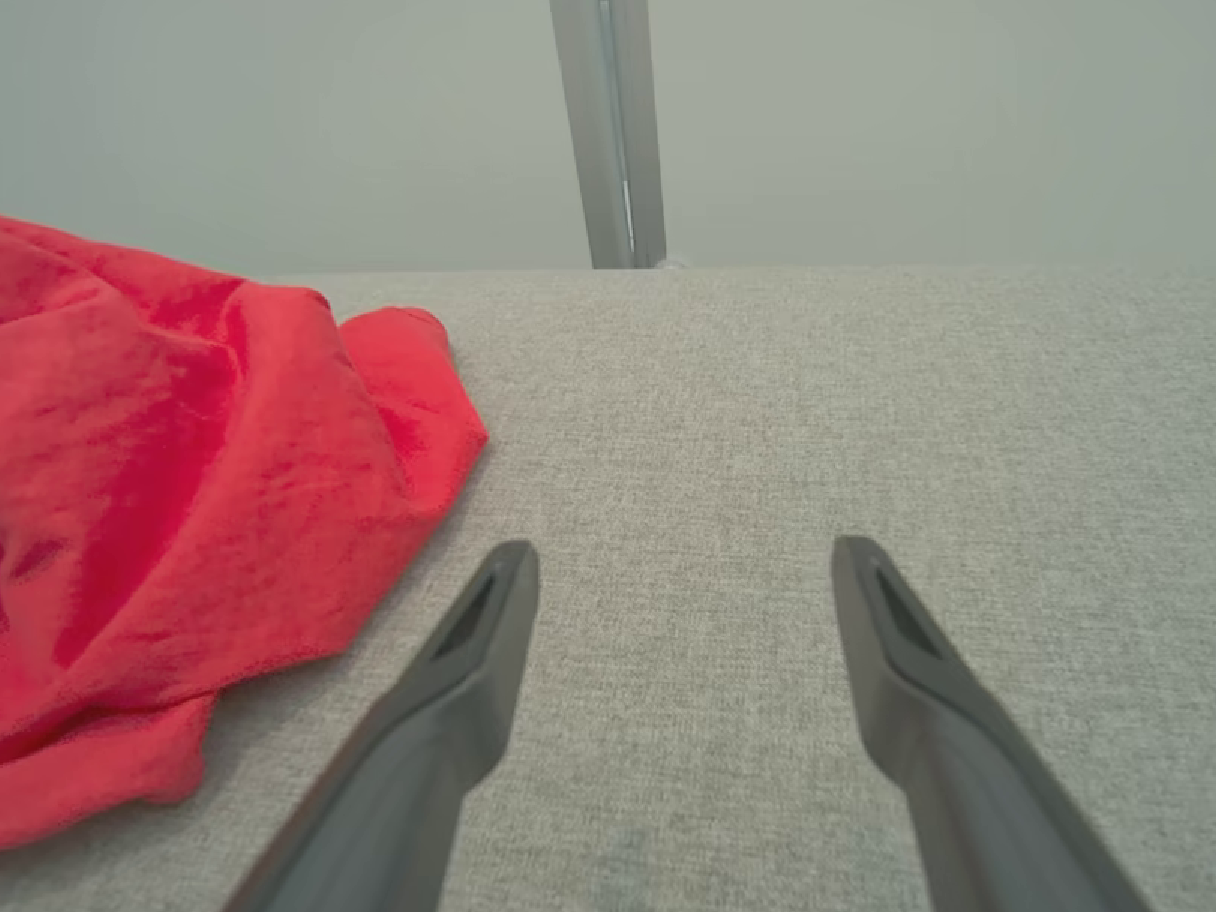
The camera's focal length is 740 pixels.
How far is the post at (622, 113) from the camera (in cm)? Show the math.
Actual size ≈ 7.4 cm
Edge pixels: (568, 118), (656, 111)
Size in the image = sqrt((656 - 568)^2 + (118 - 111)^2) = 88 px
Distance from the camera = focal length * actual size / size in the image = 740 * 7.4 / 88 = 62.2 cm
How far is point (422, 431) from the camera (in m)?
0.229
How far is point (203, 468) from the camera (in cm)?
19.1
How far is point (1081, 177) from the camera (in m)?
0.578
